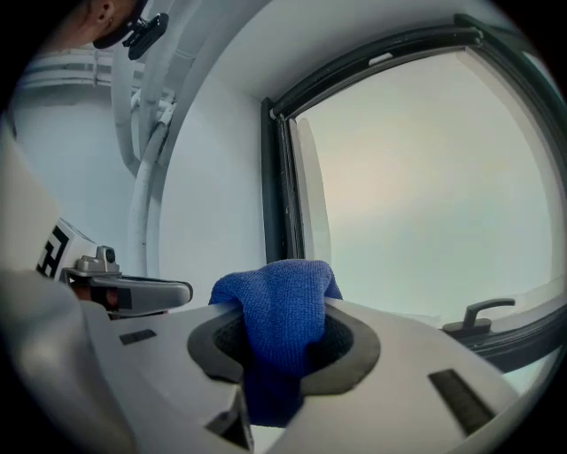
the surface at <376, 250> vs the surface at <213, 317> nearer:
surface at <213, 317>
d(the surface at <357, 155>, the surface at <370, 208>) (inches):
6.0
3D distance between the surface at <332, 211> and the surface at <213, 317> (inches):
14.1
the surface at <370, 208> camera range (inches):
11.4
depth order the surface at <305, 130> vs the surface at <331, 237> - farther:
surface at <305, 130>
distance from the surface at <305, 130> to the surface at <376, 250> (inches):
18.5
the surface at <332, 211> camera range (inches):
14.1
sensor-to-surface at <357, 155> distance (inches):
12.3
